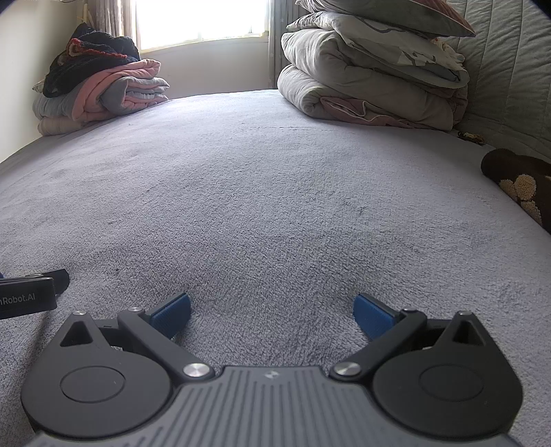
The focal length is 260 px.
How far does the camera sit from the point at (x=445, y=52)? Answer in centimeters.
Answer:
around 43.3 cm
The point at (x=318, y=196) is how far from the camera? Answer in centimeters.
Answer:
around 24.3 cm
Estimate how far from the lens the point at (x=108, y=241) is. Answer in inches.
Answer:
around 7.5 in
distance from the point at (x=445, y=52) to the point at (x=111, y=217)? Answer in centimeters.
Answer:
around 80.6 cm
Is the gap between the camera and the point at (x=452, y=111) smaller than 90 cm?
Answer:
yes
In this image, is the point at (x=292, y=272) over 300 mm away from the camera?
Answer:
no
